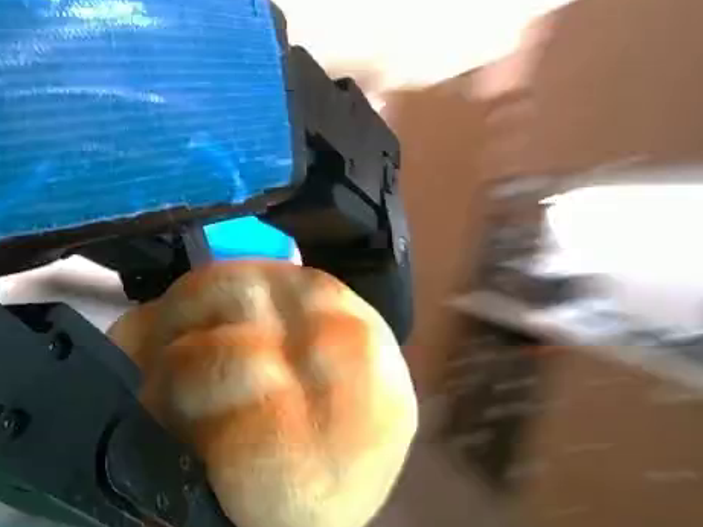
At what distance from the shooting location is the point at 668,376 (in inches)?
78.43

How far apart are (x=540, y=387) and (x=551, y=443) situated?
24.7 centimetres

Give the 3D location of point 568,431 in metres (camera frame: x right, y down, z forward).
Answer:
(0.824, 0.646, 2.320)

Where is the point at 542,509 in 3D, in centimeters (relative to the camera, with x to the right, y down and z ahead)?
(73.5, 95.4, 231.8)

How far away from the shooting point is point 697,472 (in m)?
1.795

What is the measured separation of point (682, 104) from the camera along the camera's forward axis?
2323 mm

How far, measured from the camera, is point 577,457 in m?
2.239

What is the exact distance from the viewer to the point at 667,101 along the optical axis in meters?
2.393

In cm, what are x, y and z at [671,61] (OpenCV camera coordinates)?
(120.7, -76.1, 241.6)

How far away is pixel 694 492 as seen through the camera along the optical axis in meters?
1.784

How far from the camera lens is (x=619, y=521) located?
198.2cm

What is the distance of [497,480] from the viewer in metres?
2.605

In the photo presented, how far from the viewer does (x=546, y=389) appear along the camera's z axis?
249.6 cm
